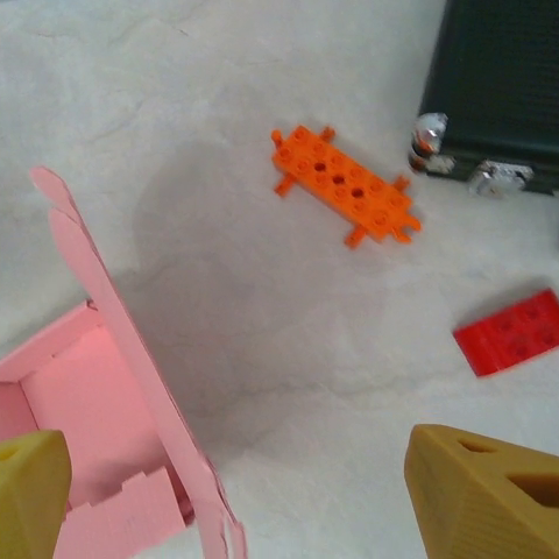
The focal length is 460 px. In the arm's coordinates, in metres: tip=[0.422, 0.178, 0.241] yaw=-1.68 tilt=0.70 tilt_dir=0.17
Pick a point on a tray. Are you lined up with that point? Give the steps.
Tray: at (77, 408)
Going straight down, the gripper lands at: (313, 401)
Gap right in the picture ≈ -0.180 m
Gap up in the picture ≈ -0.005 m
Picture right, in the arm's axes = (cos(yaw), sin(yaw)) = (cos(-1.68), sin(-1.68)) = (-0.109, -0.994)
Picture up, in the arm's axes = (-sin(yaw), cos(yaw)) = (0.994, -0.109)
Move = gap right · picture right + gap up · picture up = -0.180 · (-0.109, -0.994) + (-0.005) · (0.994, -0.109) = (0.015, 0.179) m
Goal = tip + move = (0.422, 0.178) + (0.015, 0.179) = (0.437, 0.357) m
Length of the move = √(0.015² + 0.179²) = 0.180 m
Lined up (within 0.02 m)? 0.180 ≥ 0.02, so no
